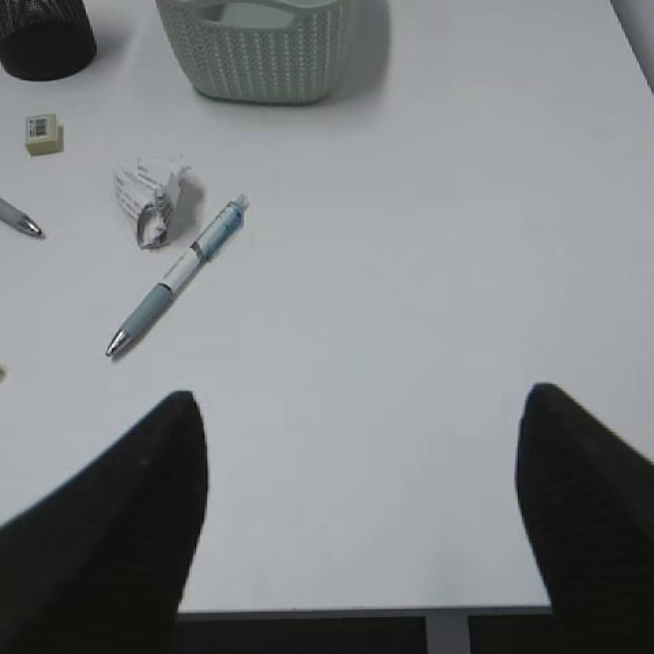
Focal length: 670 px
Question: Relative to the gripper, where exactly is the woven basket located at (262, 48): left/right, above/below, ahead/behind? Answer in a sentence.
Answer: In the tool frame, the woven basket located at (262, 48) is offset from the fingertips by 68 mm to the left, 39 mm up and 423 mm forward.

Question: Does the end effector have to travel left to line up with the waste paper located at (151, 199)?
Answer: Yes.

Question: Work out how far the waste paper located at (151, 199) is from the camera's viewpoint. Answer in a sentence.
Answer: The waste paper located at (151, 199) has a depth from the camera of 431 mm.

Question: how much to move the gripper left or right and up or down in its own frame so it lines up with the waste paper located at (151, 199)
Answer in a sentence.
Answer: Aligning the claw with the waste paper located at (151, 199) in the gripper's frame takes 132 mm to the left and 45 mm down.

